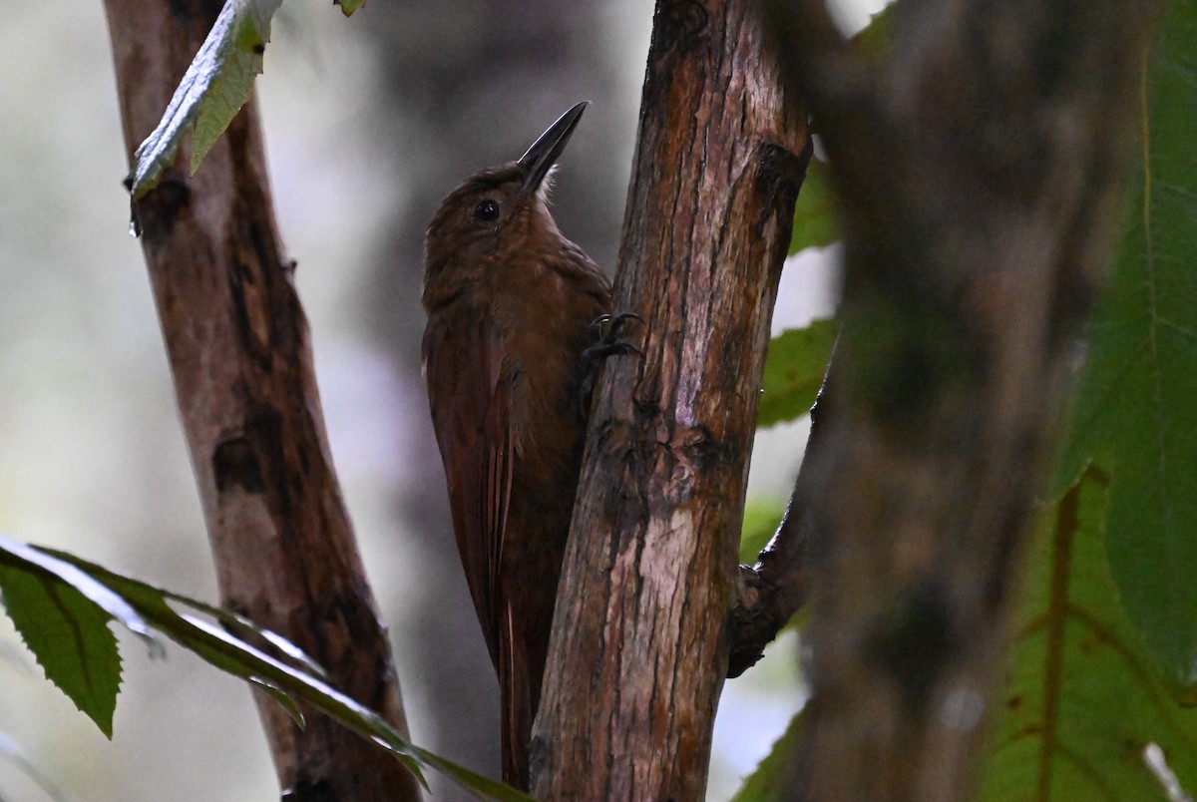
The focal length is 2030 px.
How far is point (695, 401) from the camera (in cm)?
47.7
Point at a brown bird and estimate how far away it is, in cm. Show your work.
Pixel: (514, 403)
Endpoints: (509, 164), (519, 786)
Apparent size = sqrt((519 - 509)**2 + (786 - 164)**2) = 622 px
Physical size ~ 20.0 cm
Distance from the camera = focal length * physical size / apparent size = 2030 * 20.0 / 622 = 65.3 cm
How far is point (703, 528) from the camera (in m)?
0.471
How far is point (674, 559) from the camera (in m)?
0.466
